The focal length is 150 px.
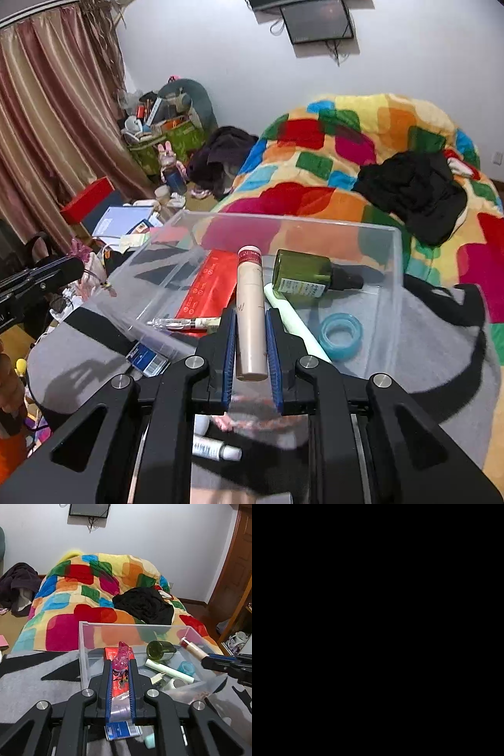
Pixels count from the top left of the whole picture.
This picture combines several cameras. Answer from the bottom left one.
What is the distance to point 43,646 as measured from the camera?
0.38 metres

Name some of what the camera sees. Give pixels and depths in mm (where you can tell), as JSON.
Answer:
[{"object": "small pink translucent trinket", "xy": [122, 655], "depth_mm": 135}, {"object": "colourful quilt", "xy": [96, 596], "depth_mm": 721}, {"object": "clear plastic box", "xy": [84, 649]}, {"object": "mint bottle", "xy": [150, 741], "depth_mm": 158}, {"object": "blue card", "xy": [122, 730], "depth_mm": 174}]

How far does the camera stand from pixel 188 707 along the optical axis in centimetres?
6.7

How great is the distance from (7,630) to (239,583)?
2.56 m

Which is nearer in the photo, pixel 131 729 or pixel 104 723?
pixel 104 723

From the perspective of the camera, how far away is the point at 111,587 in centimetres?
81.4

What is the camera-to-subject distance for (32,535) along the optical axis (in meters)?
1.14

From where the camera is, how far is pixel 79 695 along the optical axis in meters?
0.07

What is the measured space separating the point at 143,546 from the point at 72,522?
0.88 m

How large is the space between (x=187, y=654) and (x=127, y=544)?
1.60 metres

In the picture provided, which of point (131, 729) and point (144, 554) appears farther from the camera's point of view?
point (144, 554)

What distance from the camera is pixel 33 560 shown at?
4.373 ft

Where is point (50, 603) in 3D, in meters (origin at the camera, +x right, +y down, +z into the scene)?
(-0.324, -0.114, 0.579)

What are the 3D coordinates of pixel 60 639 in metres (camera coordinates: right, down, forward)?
(-0.189, 0.026, 0.403)

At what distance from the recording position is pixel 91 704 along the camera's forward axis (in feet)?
0.24

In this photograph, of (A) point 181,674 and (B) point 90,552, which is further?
(B) point 90,552

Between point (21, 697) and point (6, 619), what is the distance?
73.3 centimetres

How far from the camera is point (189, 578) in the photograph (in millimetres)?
2065
